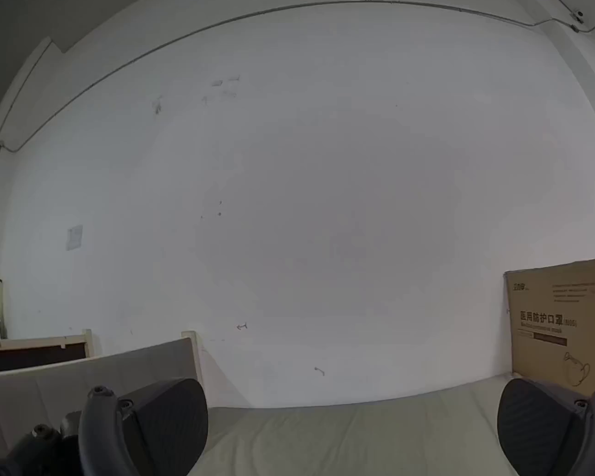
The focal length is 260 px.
In the comparison between the spot at (275,414) and the spot at (375,55), the closer to the camera is the spot at (275,414).
In terms of distance to the camera, between the spot at (448,172) and the spot at (340,72) the larger belongs to the spot at (340,72).
A string stretched from the spot at (375,55) to the spot at (238,280) would measure 1524 millimeters.
